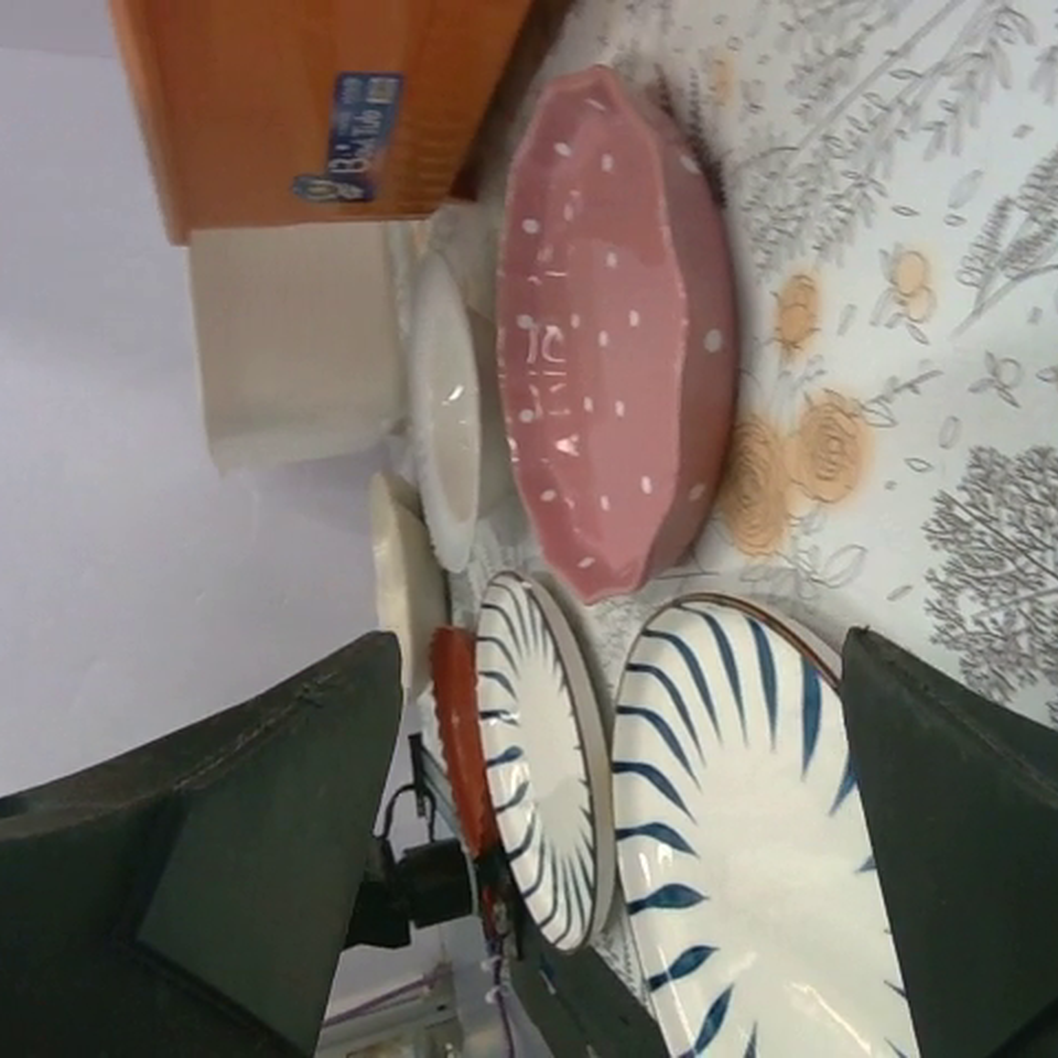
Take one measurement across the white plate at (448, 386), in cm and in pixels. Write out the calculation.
Physical size: about 15.6 cm
Opposite edges: (438, 253), (471, 540)
Size in the image = sqrt((471 - 438)^2 + (540 - 253)^2) = 289 px
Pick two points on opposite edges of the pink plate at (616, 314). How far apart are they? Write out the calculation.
Physical size: about 17.2 cm
Opposite edges: (601, 66), (632, 590)
Size in the image = sqrt((632 - 601)^2 + (590 - 66)^2) = 525 px
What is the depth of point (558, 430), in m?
0.393
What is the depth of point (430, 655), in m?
0.699
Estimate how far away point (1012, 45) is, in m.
0.163
